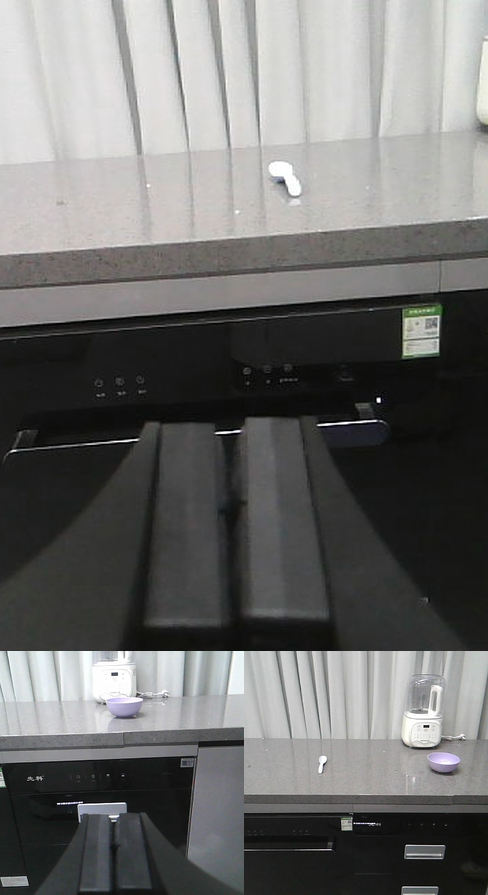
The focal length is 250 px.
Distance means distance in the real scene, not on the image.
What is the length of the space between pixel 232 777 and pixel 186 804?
16.4 cm

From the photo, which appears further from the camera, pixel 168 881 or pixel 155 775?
pixel 155 775

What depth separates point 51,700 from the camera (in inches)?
51.41

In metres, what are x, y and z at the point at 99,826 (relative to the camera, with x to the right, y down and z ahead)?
(-0.009, 0.022, 0.103)

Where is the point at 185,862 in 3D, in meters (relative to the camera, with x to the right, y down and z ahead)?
(0.019, 0.027, 0.079)

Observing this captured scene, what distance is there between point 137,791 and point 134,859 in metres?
0.74

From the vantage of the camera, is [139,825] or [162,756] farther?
[162,756]

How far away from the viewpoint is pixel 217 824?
88.4 centimetres

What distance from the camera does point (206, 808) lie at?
85.6 cm

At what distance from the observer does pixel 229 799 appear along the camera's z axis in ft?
2.78

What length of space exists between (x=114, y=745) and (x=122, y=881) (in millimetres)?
683

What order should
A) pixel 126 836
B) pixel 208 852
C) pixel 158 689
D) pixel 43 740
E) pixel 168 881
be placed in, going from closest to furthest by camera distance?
pixel 168 881, pixel 126 836, pixel 43 740, pixel 208 852, pixel 158 689

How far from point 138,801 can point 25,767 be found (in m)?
0.38

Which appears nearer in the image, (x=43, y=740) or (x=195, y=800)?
(x=43, y=740)

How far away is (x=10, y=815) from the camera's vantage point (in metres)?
0.84

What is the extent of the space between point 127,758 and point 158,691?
68.2cm

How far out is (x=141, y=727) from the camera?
0.77 meters

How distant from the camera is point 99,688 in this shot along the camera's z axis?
1.11 metres

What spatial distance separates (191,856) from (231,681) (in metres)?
0.90

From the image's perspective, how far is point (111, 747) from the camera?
75.3 cm

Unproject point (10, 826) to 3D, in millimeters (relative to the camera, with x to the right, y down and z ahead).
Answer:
(-379, 182, 859)

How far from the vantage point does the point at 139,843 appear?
9.3 centimetres

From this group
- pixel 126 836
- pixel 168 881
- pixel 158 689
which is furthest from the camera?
pixel 158 689
